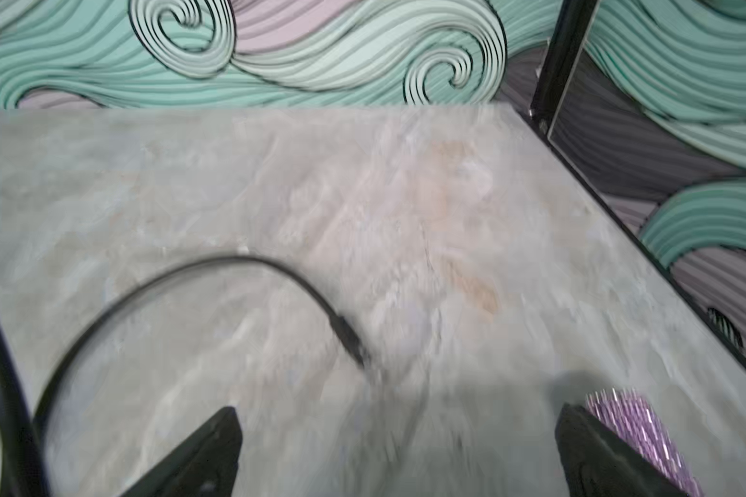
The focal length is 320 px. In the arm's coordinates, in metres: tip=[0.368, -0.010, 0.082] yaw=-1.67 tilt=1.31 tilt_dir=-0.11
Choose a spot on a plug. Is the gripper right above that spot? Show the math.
Plug: at (352, 342)
Spot straight below the gripper: (385, 494)
Error right in the image ≈ -0.021 m
Error up in the image ≈ 0.069 m
Image right, in the arm's axes = (cos(yaw), sin(yaw)) = (cos(-1.67), sin(-1.67)) = (-0.099, -0.995)
Image up, in the arm's axes = (-sin(yaw), cos(yaw)) = (0.995, -0.099)
Move = error right * image right + error up * image up = -0.021 * (-0.099, -0.995) + 0.069 * (0.995, -0.099) = (0.071, 0.014) m
Target = tip + move = (0.368, -0.010) + (0.071, 0.014) = (0.439, 0.004) m
Distance to move = sqrt(0.071^2 + 0.014^2) = 0.072 m
Lined up (within 0.02 m)? 0.072 >= 0.02, so no
